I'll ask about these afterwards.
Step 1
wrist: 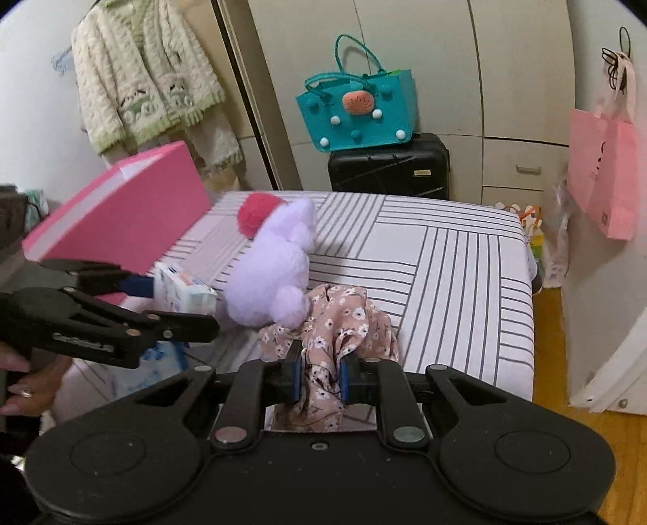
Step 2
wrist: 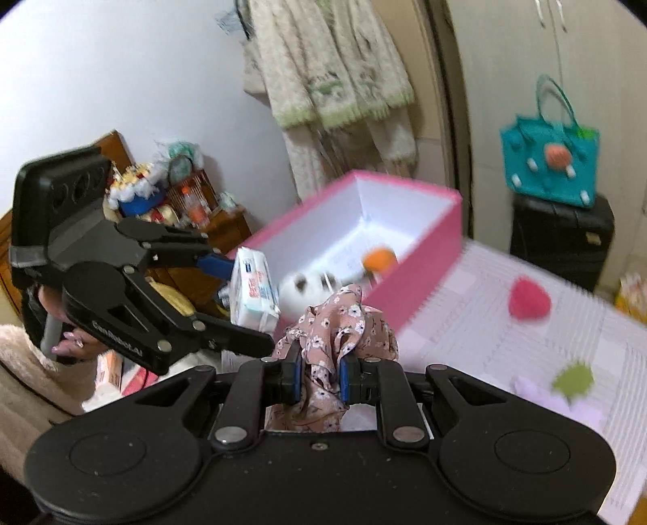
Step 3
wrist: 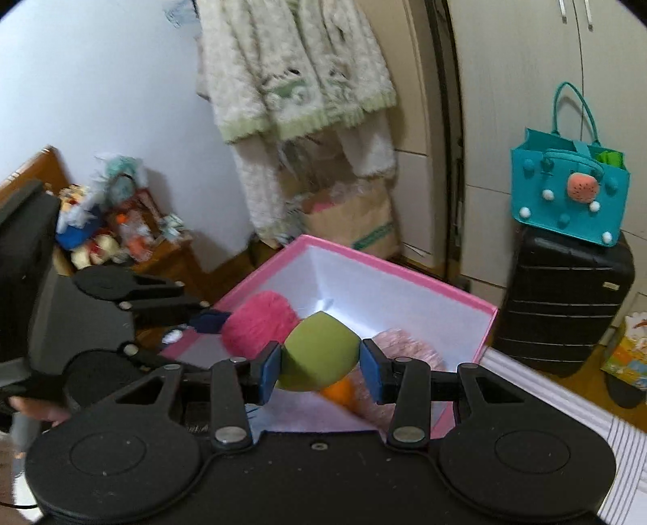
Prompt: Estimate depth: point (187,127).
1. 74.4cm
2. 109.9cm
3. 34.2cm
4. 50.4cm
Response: 2. 109.9cm

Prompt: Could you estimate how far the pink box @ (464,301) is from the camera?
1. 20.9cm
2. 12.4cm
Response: 1. 20.9cm

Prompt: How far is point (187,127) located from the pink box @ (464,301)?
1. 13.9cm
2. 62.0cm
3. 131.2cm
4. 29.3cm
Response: 3. 131.2cm

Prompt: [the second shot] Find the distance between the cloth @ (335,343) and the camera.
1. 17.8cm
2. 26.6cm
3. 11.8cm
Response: 3. 11.8cm

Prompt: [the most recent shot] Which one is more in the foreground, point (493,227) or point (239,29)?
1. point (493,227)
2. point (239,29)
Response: 2. point (239,29)

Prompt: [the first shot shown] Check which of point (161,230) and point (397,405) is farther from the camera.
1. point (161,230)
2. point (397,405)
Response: 1. point (161,230)

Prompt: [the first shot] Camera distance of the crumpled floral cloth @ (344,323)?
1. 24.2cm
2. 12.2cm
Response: 2. 12.2cm

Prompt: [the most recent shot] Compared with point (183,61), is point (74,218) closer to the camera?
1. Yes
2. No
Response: 1. Yes

